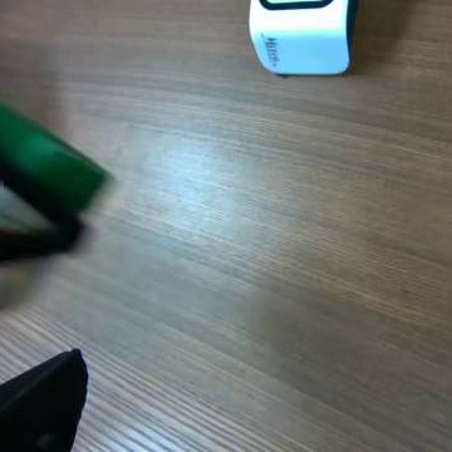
Give the depth of the green lid at (60,170) relative to the camera.
(A) 18.0 centimeters (B) 8.3 centimeters (C) 3.8 centimeters (D) 1.8 centimeters
Answer:
A
Along the gripper's own up/down axis, how far is the green lid at (60,170) from the gripper's pointing line in centimetres?
Answer:
up: 1.9 centimeters
how far left or right do the fingers have to go to be in line with the green lid at (60,170)
(A) left: 9.8 centimeters (B) right: 9.8 centimeters
Answer:
A
